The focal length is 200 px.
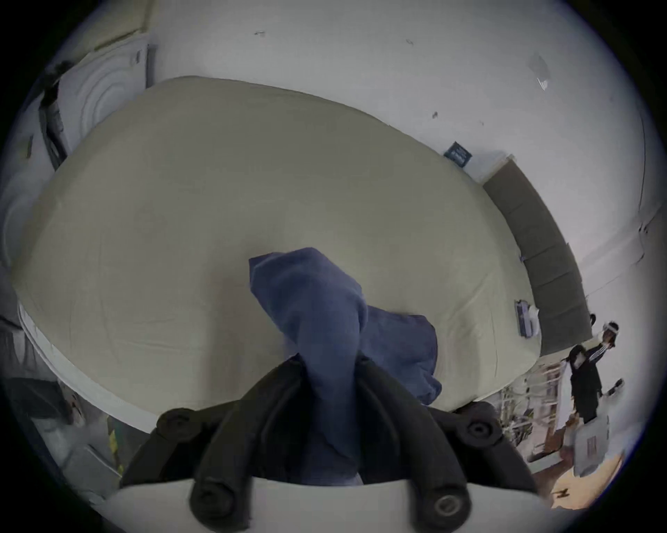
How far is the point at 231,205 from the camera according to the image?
28.6 cm

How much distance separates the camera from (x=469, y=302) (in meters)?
0.418

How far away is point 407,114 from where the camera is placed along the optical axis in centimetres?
78.4

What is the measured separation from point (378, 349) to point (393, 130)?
3.180 feet

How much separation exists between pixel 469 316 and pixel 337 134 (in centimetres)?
63.9

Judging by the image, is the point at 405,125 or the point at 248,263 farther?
the point at 405,125

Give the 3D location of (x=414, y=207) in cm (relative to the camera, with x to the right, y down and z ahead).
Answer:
(21.7, -16.2, 48.6)

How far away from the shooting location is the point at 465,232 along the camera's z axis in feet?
1.824

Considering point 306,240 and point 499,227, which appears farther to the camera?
point 499,227

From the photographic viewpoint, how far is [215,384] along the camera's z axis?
0.181 metres

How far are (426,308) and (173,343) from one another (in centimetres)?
41.5

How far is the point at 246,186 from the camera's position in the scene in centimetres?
31.1

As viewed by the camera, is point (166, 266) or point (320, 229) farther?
point (320, 229)

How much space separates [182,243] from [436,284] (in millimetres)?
474

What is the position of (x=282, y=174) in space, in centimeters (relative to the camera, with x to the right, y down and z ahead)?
(-10.1, -18.6, 35.7)

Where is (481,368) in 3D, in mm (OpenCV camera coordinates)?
(361, 248, 353)

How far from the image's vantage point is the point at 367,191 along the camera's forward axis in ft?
1.415

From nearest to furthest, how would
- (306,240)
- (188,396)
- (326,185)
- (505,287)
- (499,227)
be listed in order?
(188,396), (306,240), (326,185), (505,287), (499,227)

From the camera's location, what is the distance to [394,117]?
808mm

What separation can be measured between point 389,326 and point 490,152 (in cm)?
137.9

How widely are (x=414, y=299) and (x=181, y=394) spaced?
0.399 meters

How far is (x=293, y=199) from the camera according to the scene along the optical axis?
338 mm

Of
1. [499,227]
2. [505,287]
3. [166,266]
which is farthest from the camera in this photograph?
[499,227]
